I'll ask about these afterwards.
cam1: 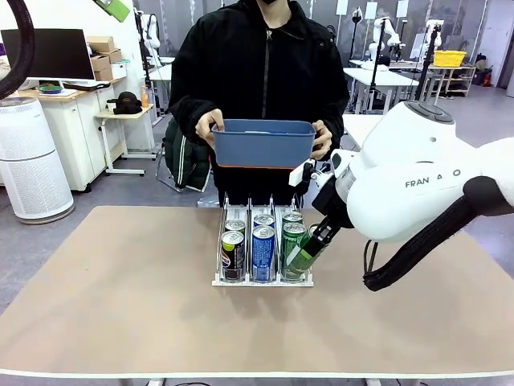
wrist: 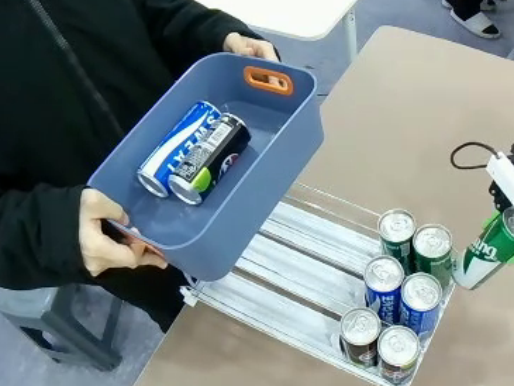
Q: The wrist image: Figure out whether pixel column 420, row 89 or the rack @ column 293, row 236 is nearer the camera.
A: The rack @ column 293, row 236, by the look of it.
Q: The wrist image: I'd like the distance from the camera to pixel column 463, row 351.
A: Looks like 0.668 metres.
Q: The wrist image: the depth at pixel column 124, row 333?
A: Depth: 1.800 metres.
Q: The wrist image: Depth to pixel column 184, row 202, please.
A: Somewhere near 0.640 metres.
